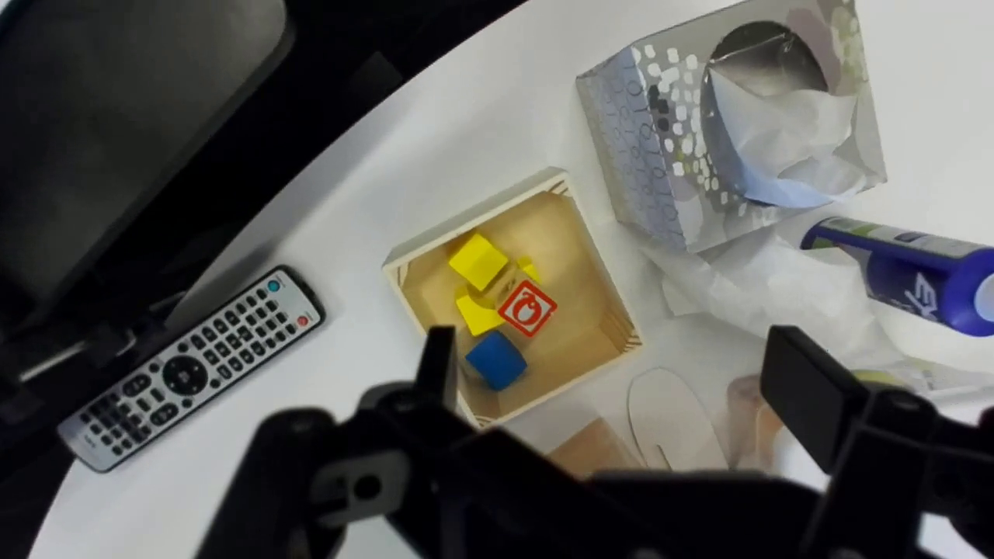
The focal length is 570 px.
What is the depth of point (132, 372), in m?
0.399
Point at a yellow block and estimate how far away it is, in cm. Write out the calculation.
Position in the image: (477, 261)
Endpoints: (462, 247), (495, 276)
Span in pixels = sqrt((495 - 462)^2 + (276 - 247)^2) = 44 px
Real span: about 2.9 cm
Distance = focal length * real span / span in pixels = 570 * 2.9 / 44 = 37.6 cm
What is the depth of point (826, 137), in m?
0.265
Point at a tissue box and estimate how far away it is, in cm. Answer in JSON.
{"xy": [771, 39], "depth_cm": 25.3}
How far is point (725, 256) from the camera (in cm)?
36.1
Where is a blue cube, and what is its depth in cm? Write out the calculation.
Position in the image: (495, 358)
Endpoints: (480, 340), (514, 380)
Span in pixels = sqrt((514 - 480)^2 + (380 - 340)^2) = 52 px
Real span: about 3.8 cm
Distance = focal length * real span / span in pixels = 570 * 3.8 / 52 = 41.7 cm
